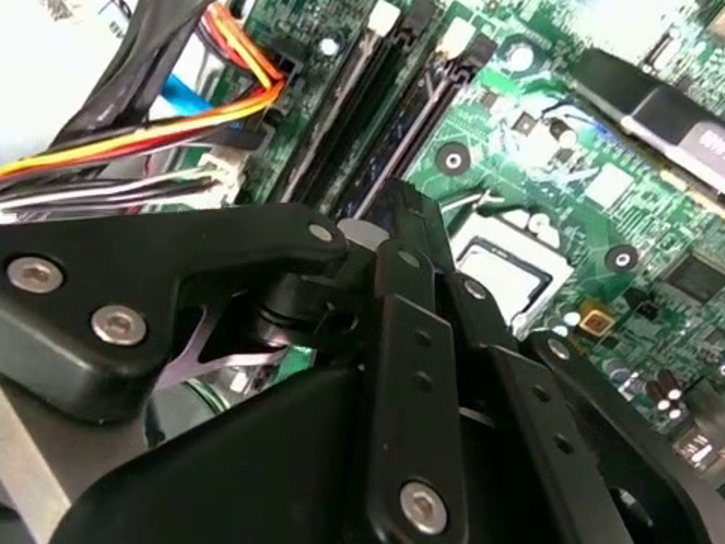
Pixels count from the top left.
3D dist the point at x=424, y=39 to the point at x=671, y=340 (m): 0.155
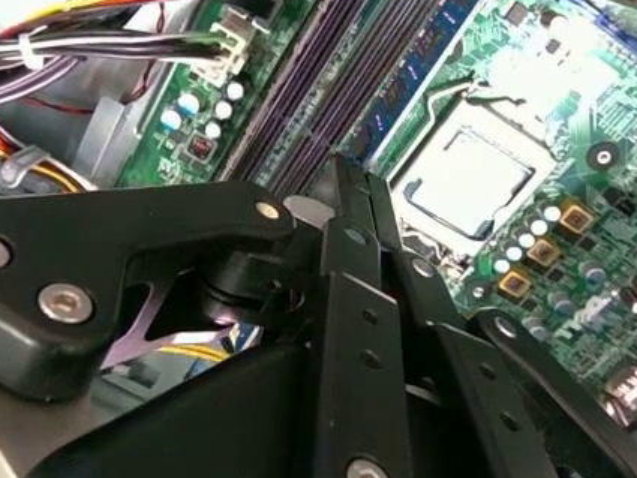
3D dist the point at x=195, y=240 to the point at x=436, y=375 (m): 0.045
